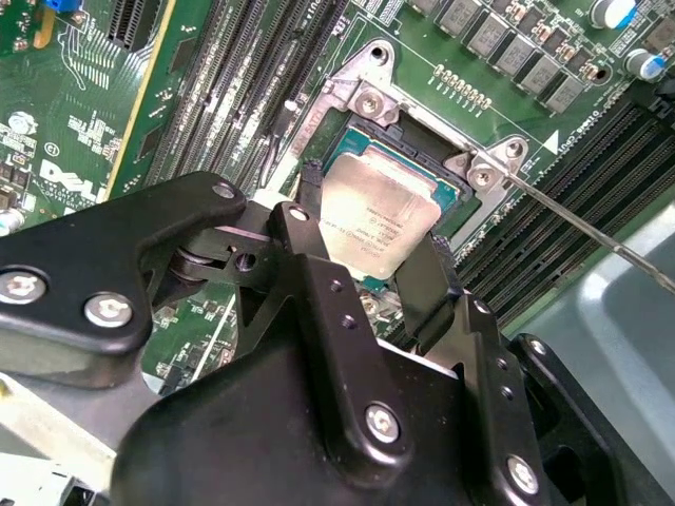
Prompt: Of the dark socket located at [424, 141] and the surface at [157, 99], which is a longer way from the camera? Tell me briefly.
Response: The farther one is the dark socket located at [424, 141].

Prompt: The surface at [100, 391] vs the surface at [256, 52]: is the first one farther from the camera? Reply YES or NO.
Response: NO.

Prompt: I'd like the distance from the camera to the cpu located at [381, 216]. Tell me briefly.
Response: About 5.7 in.

Prompt: Verify: the surface at [49, 55] has smaller depth from the camera than the surface at [204, 299]. Reply YES or NO.
Response: YES.

Prompt: Estimate depth: the surface at [473, 174]. Tell me briefly.
Response: It's 5.6 in away.

